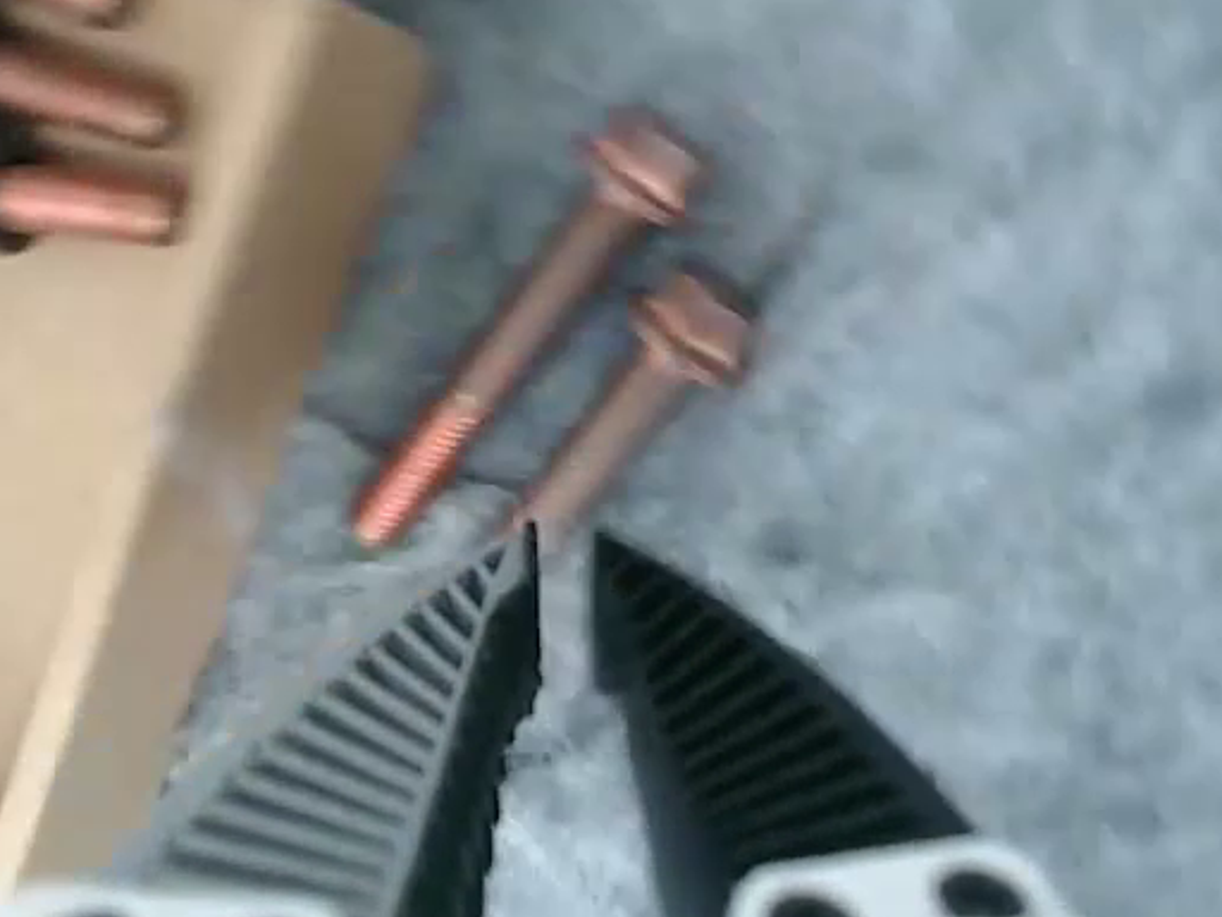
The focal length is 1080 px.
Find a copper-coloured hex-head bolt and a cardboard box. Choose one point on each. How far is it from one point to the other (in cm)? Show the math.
Copper-coloured hex-head bolt: pixel (643, 168), depth ≈ 14.8 cm
Cardboard box: pixel (91, 397), depth ≈ 17.2 cm
Gap in the image plane ≈ 9.2 cm
Depth gap = 17.2 - 14.8 = 2.4 cm
Total distance = sqrt(gap in the image plane^2 + depth gap^2) = sqrt(9.2^2 + 2.4^2) = 9.5 cm
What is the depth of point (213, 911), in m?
0.070
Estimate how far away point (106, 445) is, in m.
0.173
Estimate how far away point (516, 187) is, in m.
0.162
